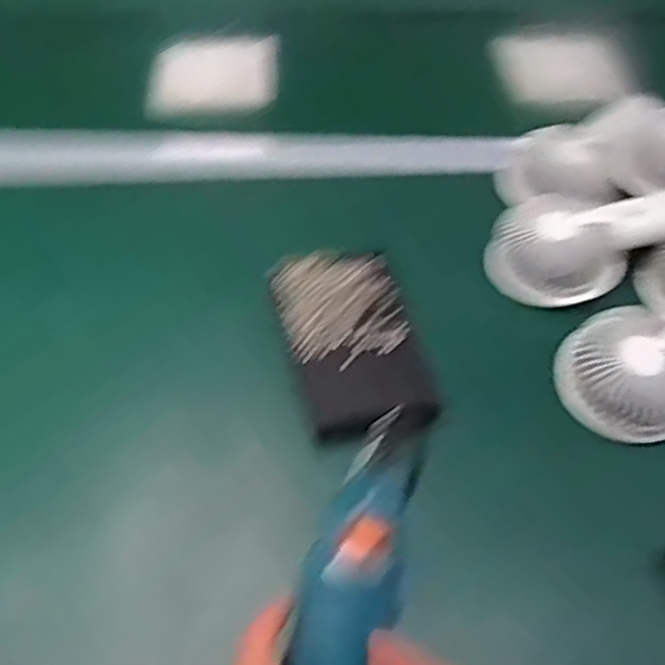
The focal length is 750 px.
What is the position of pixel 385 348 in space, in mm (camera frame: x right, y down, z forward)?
(36, 9, 558)

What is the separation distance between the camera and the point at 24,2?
2.899 ft

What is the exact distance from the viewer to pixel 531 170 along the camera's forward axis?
0.666m

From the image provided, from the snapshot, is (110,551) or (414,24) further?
(414,24)

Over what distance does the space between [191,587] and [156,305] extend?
25.3 centimetres

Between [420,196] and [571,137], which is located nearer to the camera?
[571,137]

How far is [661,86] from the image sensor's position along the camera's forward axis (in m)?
1.741

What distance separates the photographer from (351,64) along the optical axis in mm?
1540

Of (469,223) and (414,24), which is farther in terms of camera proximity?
(414,24)

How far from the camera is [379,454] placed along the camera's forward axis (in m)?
0.383

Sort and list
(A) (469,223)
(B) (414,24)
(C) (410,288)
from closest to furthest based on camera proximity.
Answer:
1. (A) (469,223)
2. (C) (410,288)
3. (B) (414,24)

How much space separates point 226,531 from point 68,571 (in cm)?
14.5

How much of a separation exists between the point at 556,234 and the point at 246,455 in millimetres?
330

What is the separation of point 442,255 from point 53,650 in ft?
1.674

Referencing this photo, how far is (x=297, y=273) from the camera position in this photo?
0.583 metres

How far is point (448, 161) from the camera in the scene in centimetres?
70.4

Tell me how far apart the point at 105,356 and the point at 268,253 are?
0.591ft

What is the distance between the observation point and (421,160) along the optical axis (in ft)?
2.364

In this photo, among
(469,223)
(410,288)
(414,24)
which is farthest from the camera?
(414,24)

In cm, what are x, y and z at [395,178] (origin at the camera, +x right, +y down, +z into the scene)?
(6.0, -15.5, 74.6)

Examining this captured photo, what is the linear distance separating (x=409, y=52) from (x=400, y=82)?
0.357ft

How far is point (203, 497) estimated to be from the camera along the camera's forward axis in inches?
27.70

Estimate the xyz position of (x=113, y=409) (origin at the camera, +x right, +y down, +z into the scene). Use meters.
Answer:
(-0.206, 0.069, 0.699)
